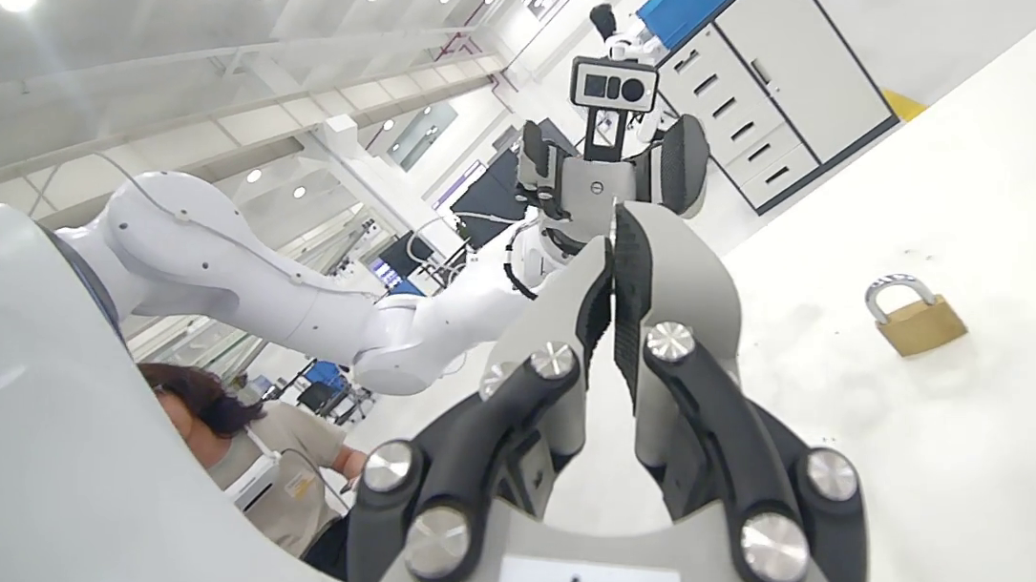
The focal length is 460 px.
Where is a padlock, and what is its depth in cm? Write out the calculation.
Location: (915, 314)
Edges: (878, 330), (942, 296)
Span in the image = sqrt((942 - 878)^2 + (330 - 296)^2) = 72 px
Real span: about 4.3 cm
Depth = focal length * real span / span in the image = 460 * 4.3 / 72 = 27.5 cm
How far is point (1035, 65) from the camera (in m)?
0.409
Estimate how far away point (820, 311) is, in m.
0.398
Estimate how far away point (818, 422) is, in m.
0.312
